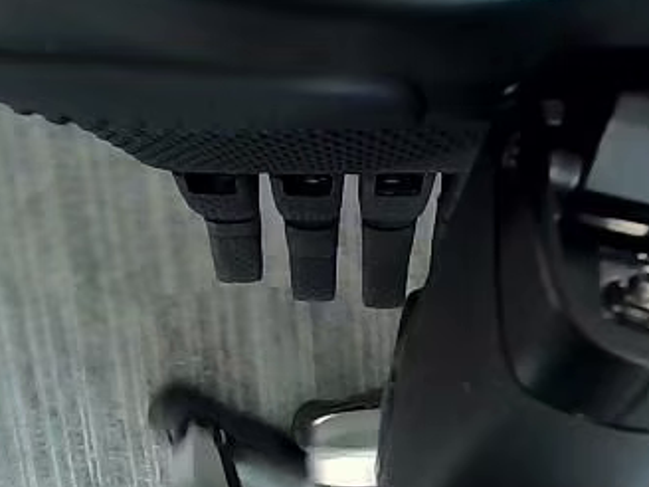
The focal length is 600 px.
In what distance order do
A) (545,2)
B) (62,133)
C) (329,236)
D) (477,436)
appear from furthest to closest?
(62,133)
(329,236)
(477,436)
(545,2)

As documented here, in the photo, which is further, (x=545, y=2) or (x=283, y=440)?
(x=283, y=440)

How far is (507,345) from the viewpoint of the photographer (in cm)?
6.3

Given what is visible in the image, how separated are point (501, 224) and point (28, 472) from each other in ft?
2.252

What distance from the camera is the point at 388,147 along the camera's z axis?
7.9 centimetres

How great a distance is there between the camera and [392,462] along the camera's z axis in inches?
3.47

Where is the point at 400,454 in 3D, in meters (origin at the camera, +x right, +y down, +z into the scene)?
(0.011, 0.031, 0.084)

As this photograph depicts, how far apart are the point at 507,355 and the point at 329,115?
0.032m

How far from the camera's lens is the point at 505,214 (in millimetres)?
61

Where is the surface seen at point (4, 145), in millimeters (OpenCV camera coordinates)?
(-289, -87, 570)

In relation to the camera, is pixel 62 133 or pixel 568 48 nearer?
pixel 568 48

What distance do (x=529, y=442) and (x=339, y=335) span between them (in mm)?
541

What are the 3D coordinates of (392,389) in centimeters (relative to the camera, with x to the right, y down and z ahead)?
(1.0, 2.2, 8.7)

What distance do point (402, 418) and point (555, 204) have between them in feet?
0.126

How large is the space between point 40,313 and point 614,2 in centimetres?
62.9

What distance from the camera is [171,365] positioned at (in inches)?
23.86

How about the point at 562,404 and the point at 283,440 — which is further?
the point at 283,440

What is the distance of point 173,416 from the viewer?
2.001 feet

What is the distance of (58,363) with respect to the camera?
604 millimetres

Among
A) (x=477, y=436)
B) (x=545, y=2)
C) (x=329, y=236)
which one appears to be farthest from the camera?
(x=329, y=236)

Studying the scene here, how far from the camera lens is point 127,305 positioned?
0.596m

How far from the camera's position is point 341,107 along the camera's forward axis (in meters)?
0.062

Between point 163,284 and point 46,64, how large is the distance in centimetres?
55.3
